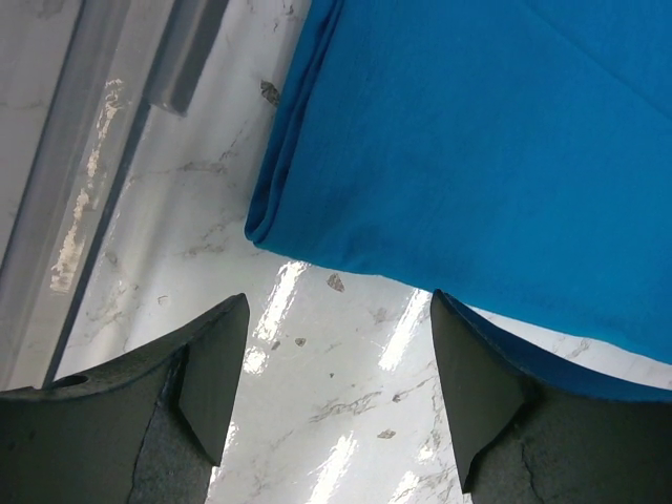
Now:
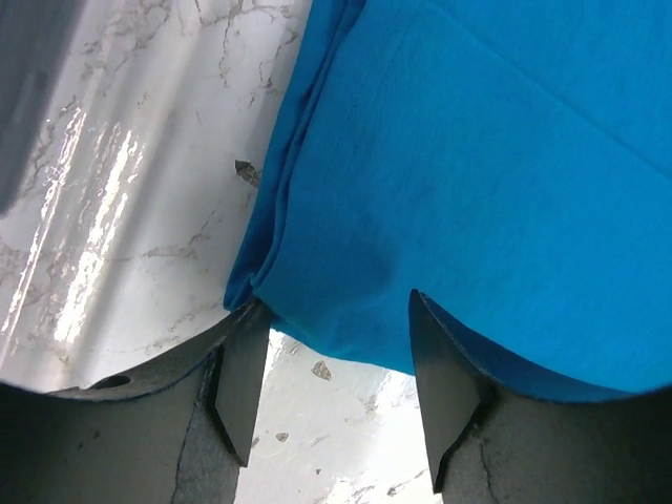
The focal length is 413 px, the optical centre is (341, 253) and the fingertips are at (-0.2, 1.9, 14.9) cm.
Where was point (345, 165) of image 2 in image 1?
[360, 90]
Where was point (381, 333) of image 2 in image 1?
[389, 246]
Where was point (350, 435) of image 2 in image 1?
[360, 343]
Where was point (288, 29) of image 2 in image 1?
out of view
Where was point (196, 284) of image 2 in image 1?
[226, 197]
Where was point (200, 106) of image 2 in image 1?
[229, 30]
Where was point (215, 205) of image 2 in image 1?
[242, 125]
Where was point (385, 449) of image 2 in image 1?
[392, 359]
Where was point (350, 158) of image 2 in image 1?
[364, 83]
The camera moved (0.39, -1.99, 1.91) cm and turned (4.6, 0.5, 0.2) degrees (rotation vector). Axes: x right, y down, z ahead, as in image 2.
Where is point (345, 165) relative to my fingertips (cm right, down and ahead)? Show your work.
Same point in image 1: (360, 90)
Lens distortion: small
With the camera's turn undone = (360, 90) rotated by (-4.6, -0.5, -0.2) degrees = (355, 127)
Shift in y = 127 - 165 = -38 px
Pixels from centre = 127 - 253 = -126 px
Depth = (focal length * move down - pixels from centre * move ahead) / shift = (413 * (-1.99) - (-126) * 1.91) / (-38) = (-821.87 - (-240.66)) / (-38) = -581.21 / (-38) = 15.3 cm
Right of the camera = (x - centre x) * depth / focal length = (345 - 341) * 15.3 / 413 = 0.1 cm
Down from the camera = (y - centre y) * depth / focal length = (165 - 253) * 15.3 / 413 = -3.3 cm
Offset = (right, down, depth) - fingertips = (0.1, -3.3, 15.3) - (-0.2, 1.9, 14.9) = (0.3, -5.2, 0.4) cm
Between the fingers? no
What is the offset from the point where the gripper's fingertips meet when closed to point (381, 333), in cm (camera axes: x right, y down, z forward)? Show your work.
Same point in image 1: (389, 246)
Lens distortion: small
With the camera's turn undone = (389, 246) rotated by (-4.6, -0.5, -0.2) degrees = (385, 279)
Shift in y = 279 - 333 = -54 px
Pixels from centre = 279 - 253 = 26 px
Depth = (focal length * move down - pixels from centre * move ahead) / shift = (413 * (-1.99) - 26 * 1.91) / (-54) = (-821.87 - 49.66) / (-54) = -871.53 / (-54) = 16.1 cm
Right of the camera = (x - centre x) * depth / focal length = (381 - 341) * 16.1 / 413 = 1.6 cm
Down from the camera = (y - centre y) * depth / focal length = (333 - 253) * 16.1 / 413 = 3.1 cm
Offset = (right, down, depth) - fingertips = (1.6, 3.1, 16.1) - (-0.2, 1.9, 14.9) = (1.8, 1.2, 1.2) cm
Between the fingers? maybe
